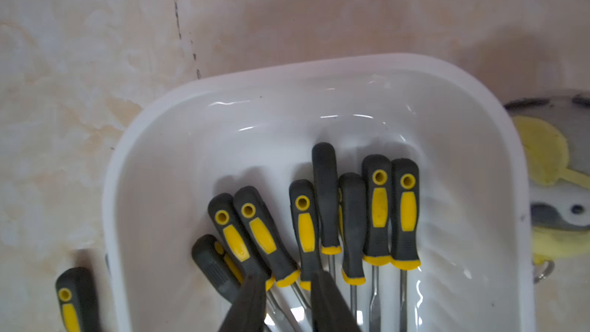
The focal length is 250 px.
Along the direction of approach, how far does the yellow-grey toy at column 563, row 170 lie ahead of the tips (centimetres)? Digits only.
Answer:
3.4
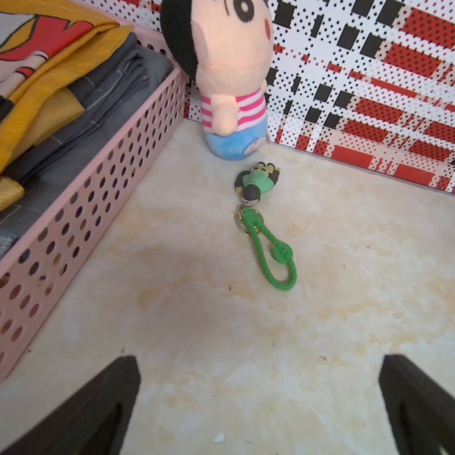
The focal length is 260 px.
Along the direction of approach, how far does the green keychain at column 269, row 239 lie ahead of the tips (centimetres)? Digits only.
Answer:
17.7
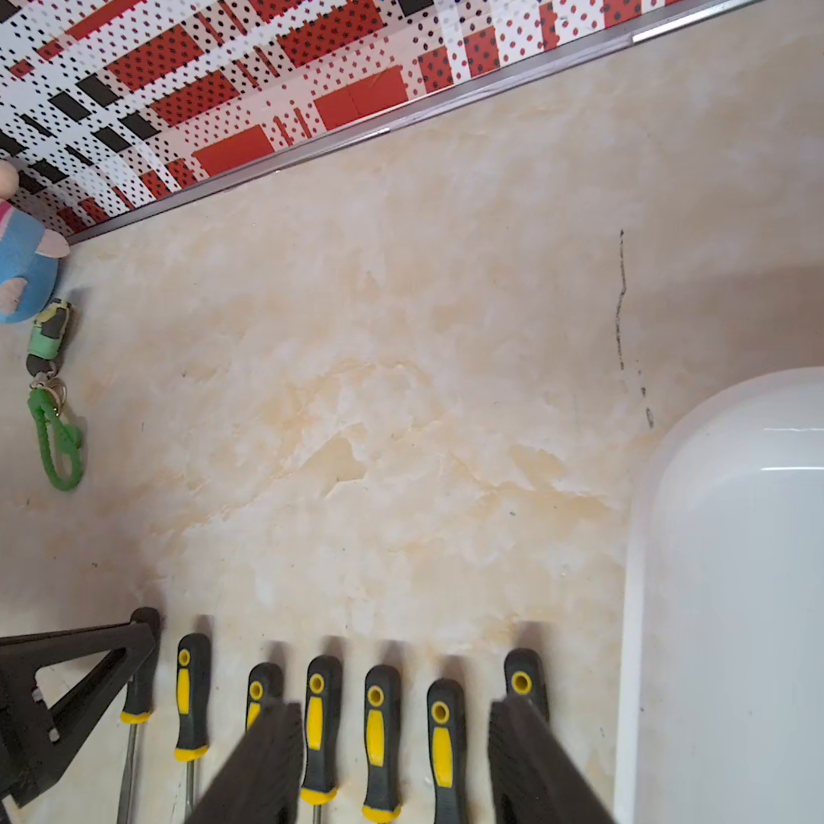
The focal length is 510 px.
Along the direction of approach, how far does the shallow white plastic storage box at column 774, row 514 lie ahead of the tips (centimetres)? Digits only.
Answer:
10.5
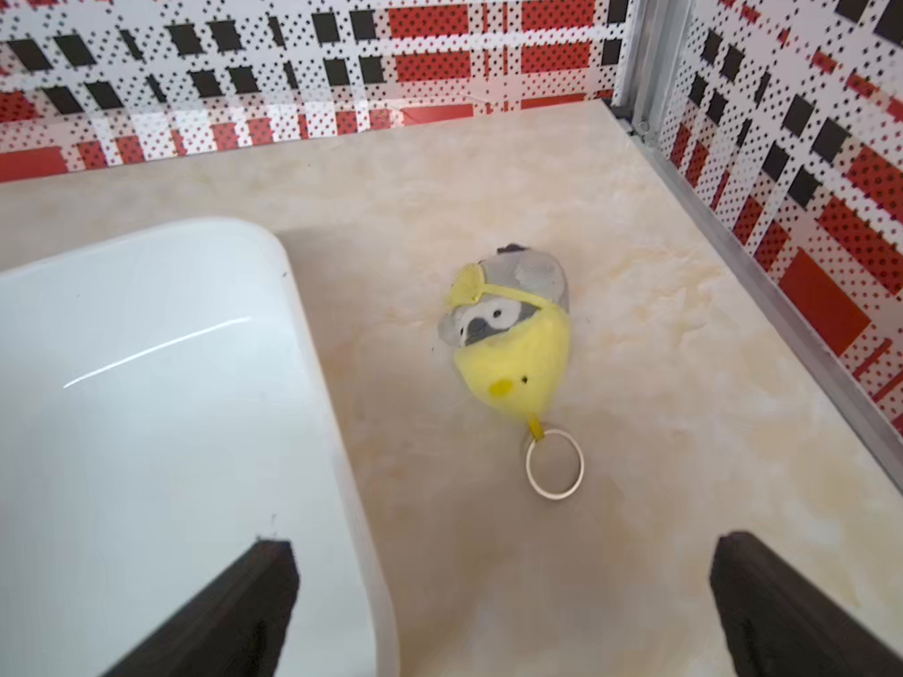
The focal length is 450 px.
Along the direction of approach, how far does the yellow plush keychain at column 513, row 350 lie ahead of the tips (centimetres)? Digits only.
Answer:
11.3
